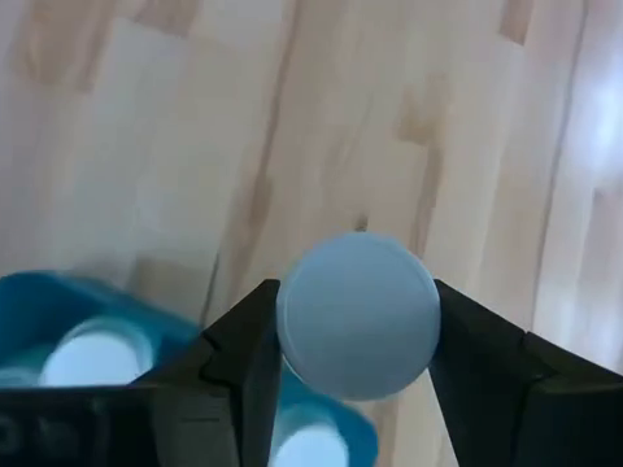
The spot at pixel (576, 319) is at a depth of thirty-two centimetres.
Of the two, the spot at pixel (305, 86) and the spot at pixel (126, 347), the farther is the spot at pixel (305, 86).
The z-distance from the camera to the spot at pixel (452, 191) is twenty-nine centimetres.
